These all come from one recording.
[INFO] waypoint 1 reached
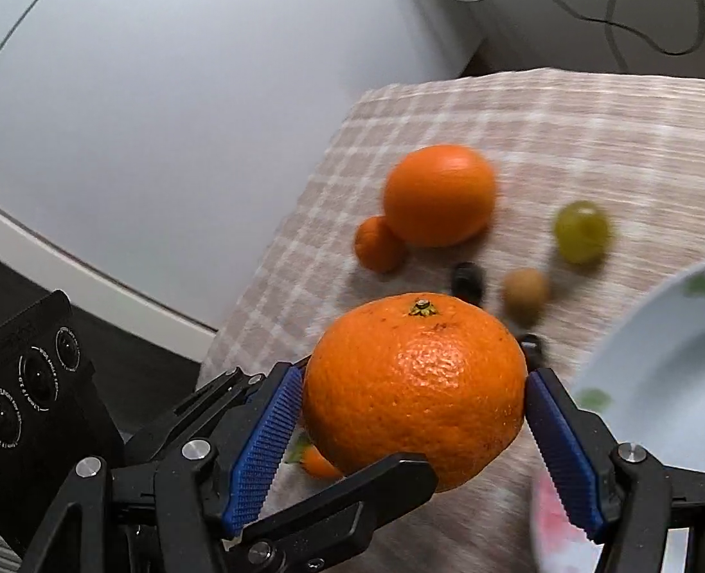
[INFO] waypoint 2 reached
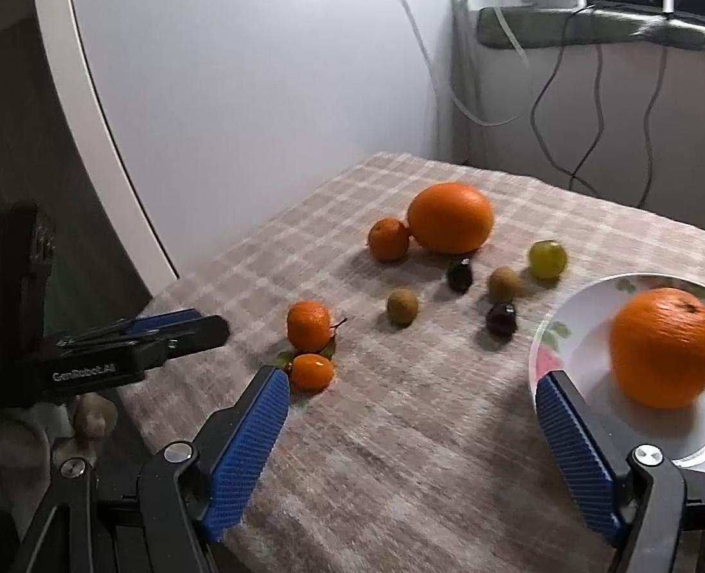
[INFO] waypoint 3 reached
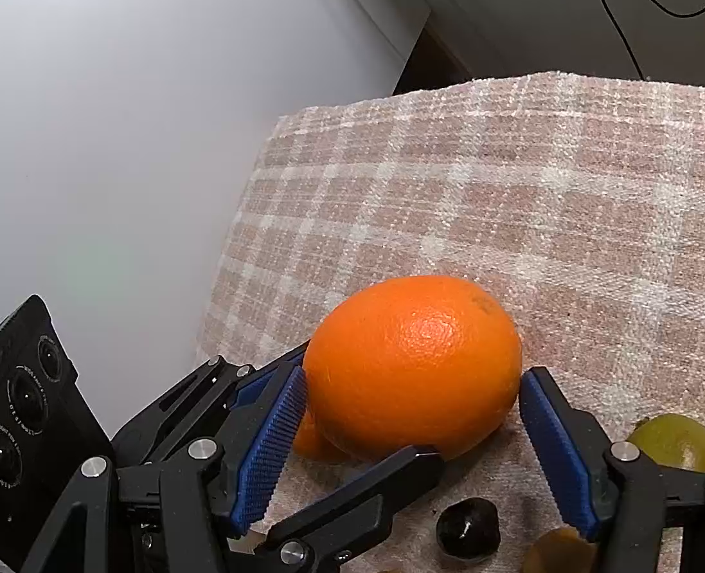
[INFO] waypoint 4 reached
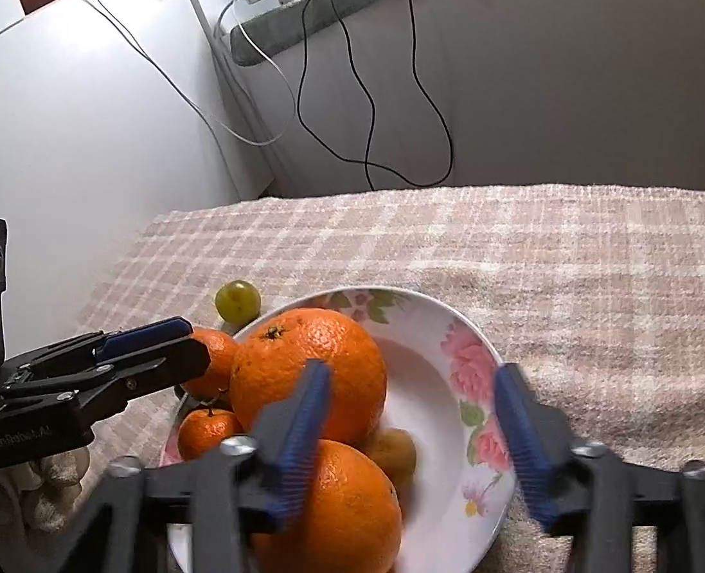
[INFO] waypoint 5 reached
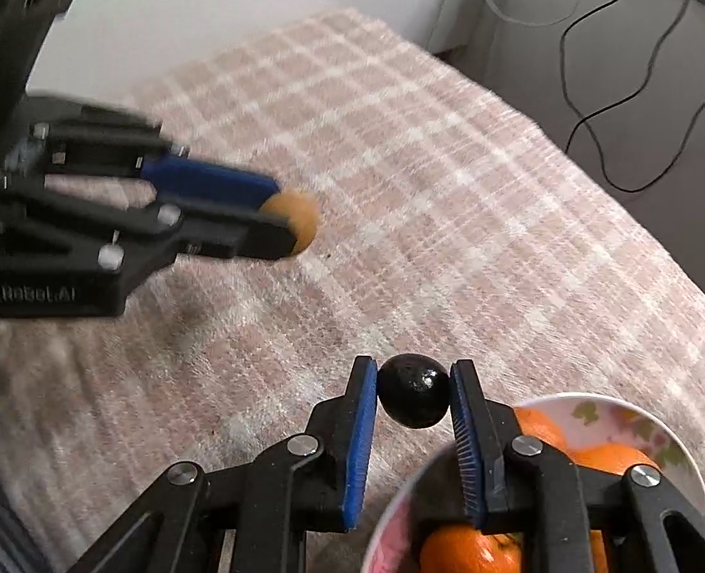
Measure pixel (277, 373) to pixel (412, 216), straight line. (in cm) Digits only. 11.9
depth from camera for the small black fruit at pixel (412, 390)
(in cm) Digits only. 11.9
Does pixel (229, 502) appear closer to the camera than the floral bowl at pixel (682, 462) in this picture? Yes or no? yes
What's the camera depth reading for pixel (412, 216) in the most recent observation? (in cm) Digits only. 23.1
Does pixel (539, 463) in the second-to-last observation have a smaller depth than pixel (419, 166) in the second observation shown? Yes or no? yes
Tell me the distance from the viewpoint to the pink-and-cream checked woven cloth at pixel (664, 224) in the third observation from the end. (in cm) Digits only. 10.6
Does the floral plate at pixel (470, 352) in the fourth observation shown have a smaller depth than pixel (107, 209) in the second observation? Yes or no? yes
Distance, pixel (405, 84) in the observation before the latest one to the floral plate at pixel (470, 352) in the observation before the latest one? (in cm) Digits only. 48.0
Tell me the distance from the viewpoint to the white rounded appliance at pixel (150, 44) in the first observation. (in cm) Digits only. 31.4
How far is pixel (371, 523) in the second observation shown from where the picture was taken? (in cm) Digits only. 18.4
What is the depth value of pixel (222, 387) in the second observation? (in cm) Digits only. 28.6
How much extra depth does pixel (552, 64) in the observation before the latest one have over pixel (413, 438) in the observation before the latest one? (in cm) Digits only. 24.1
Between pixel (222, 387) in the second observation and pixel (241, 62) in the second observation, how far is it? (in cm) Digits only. 36.1
